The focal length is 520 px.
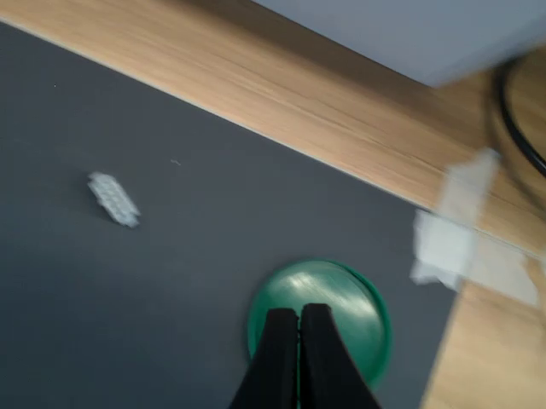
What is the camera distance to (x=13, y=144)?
0.930 feet

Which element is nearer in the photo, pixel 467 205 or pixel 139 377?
pixel 139 377

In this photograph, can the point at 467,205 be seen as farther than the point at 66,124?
Yes

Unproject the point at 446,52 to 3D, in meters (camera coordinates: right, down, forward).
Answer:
(0.096, -0.085, 0.290)

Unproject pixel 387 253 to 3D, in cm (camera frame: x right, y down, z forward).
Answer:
(7.2, 3.1, 33.0)

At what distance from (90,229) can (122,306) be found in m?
0.046

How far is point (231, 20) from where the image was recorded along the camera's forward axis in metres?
0.315

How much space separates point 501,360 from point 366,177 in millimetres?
151

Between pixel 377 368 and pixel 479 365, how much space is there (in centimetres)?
7.3

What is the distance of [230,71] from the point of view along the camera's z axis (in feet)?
1.027

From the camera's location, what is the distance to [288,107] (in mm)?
320

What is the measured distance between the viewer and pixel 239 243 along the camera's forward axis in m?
0.309

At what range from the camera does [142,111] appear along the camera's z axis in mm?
300

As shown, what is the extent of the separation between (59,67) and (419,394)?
0.291 meters

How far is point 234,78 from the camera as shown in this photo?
313mm

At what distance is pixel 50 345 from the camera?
0.282 meters

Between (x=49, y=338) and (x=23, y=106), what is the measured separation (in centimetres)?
12.7

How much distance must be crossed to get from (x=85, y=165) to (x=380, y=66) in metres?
0.191

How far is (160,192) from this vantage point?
11.80 inches

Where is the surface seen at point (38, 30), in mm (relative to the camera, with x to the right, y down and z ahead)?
(-130, -97, 290)
